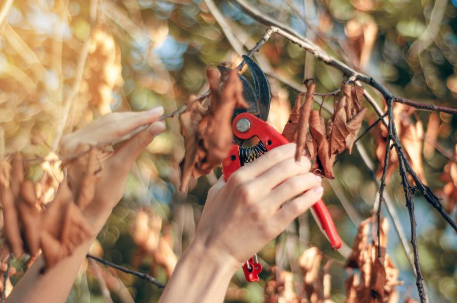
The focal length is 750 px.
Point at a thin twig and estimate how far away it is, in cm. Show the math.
Position in the image: (413, 227)
Edge pixels: (400, 156), (423, 302)
Apparent size = √((423 - 400)² + (302 - 156)²) = 148 px
True size ≈ 12.8 cm
Distance = focal length · true size / apparent size = 750 · 12.8 / 148 = 64.9 cm
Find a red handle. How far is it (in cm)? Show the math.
Position in the image: (270, 144)
Edge pixels: (233, 119), (340, 246)
Apparent size = √((340 - 233)² + (246 - 119)²) = 166 px
True size ≈ 14.0 cm
Distance = focal length · true size / apparent size = 750 · 14.0 / 166 = 63.3 cm
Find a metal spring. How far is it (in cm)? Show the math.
Position in the image: (251, 152)
Edge pixels: (239, 158), (265, 147)
Apparent size = √((265 - 239)² + (158 - 147)²) = 28 px
True size ≈ 2.4 cm
Distance = focal length · true size / apparent size = 750 · 2.4 / 28 = 64.3 cm
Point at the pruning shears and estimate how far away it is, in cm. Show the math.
Position in the image: (265, 143)
Edge pixels: (243, 55), (257, 280)
Apparent size = √((257 - 243)² + (280 - 55)²) = 225 px
True size ≈ 19.5 cm
Distance = focal length · true size / apparent size = 750 · 19.5 / 225 = 65.0 cm
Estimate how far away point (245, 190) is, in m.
0.575
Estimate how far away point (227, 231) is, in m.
0.577
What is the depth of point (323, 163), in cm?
63.5
